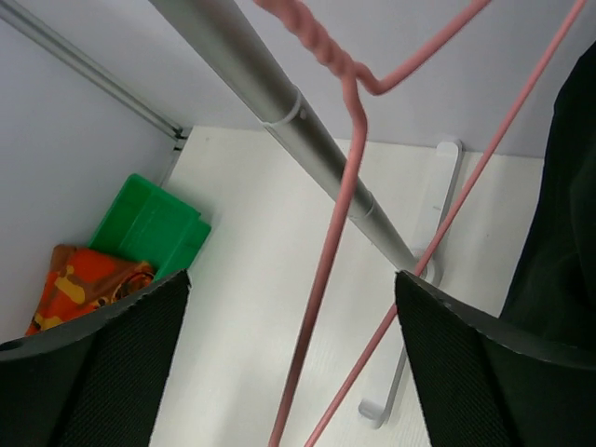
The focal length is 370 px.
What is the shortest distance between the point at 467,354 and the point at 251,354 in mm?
492

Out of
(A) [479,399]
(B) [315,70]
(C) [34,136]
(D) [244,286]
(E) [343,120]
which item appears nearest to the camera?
(A) [479,399]

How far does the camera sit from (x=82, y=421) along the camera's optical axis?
0.254ft

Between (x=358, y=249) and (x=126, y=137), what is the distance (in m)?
0.581

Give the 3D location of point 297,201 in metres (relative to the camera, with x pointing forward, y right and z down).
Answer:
(0.598, -0.001, -0.041)

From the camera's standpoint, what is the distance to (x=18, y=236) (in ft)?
2.206

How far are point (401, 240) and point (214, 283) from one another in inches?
15.22

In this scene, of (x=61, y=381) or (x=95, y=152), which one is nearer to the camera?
(x=61, y=381)

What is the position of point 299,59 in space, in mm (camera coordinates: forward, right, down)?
(437, 2, -202)

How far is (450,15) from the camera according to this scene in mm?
303

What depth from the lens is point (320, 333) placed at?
1.644 feet

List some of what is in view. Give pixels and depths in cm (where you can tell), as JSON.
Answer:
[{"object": "rail", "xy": [271, 93], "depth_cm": 13.8}, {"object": "black trousers", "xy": [568, 186]}, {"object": "bare pink hanger", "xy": [345, 186]}]

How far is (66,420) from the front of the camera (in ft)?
0.237

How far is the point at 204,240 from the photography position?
669mm

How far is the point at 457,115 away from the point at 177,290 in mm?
403

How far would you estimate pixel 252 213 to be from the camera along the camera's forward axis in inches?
25.02

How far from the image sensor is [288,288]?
0.550 meters

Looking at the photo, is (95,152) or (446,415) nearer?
(446,415)
